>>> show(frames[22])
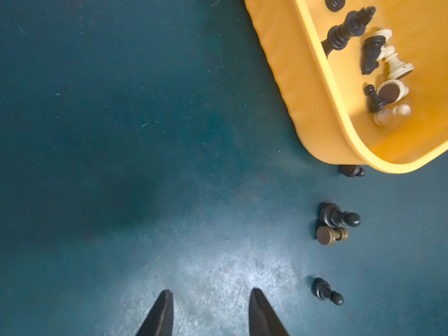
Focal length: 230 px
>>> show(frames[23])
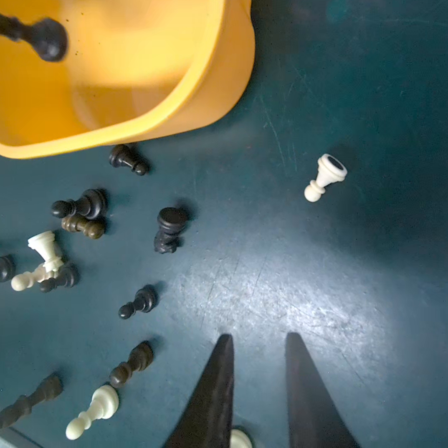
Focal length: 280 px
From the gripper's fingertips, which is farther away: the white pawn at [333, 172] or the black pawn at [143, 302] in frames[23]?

The black pawn

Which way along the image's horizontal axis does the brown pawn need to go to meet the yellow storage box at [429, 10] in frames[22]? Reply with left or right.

Right

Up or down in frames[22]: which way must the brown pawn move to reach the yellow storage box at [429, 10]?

Up

